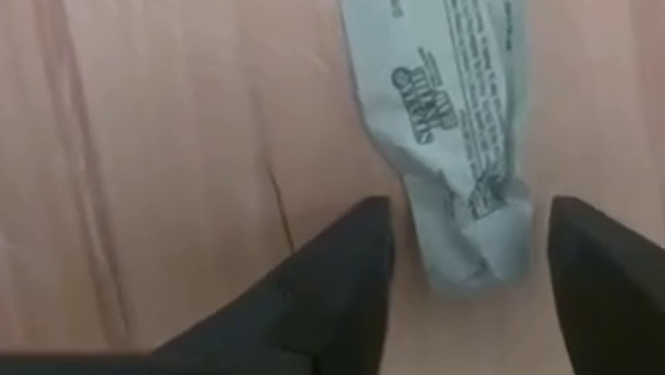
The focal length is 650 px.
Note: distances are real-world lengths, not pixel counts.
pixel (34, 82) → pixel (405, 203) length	5.8cm
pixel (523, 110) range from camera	10.2cm
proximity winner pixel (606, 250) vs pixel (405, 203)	Pixel (606, 250)
